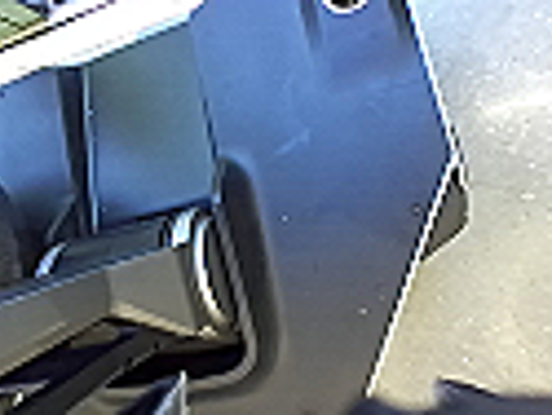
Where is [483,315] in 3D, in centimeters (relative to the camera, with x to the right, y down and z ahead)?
(33.2, 17.4, 65.6)

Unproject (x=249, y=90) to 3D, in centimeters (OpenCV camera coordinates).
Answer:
(-2.9, -12.8, 43.5)

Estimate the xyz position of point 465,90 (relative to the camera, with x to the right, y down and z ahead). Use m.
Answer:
(0.297, -0.184, 0.642)

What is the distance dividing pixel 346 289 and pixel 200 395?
0.609ft

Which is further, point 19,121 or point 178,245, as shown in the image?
point 19,121

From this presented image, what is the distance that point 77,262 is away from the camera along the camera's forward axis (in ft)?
1.235

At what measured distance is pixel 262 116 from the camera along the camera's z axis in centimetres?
42.8

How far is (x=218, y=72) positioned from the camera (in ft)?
1.463

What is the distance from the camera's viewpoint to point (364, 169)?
0.400 m

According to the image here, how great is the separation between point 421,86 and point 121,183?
1.222ft

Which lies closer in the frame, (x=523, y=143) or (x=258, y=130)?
(x=258, y=130)

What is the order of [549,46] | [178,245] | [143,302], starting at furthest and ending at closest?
[549,46]
[178,245]
[143,302]

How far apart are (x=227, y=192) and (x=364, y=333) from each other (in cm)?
19.6

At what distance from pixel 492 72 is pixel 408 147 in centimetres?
34.9

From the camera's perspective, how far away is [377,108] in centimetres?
40.2

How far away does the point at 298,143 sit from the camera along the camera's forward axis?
41.7cm

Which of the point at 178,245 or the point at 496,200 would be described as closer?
the point at 178,245

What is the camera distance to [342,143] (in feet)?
1.337

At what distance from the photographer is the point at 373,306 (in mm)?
386

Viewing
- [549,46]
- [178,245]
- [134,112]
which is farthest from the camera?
[549,46]

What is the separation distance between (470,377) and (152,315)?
0.568 metres

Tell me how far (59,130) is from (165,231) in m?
0.283

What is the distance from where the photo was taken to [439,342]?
66.2cm
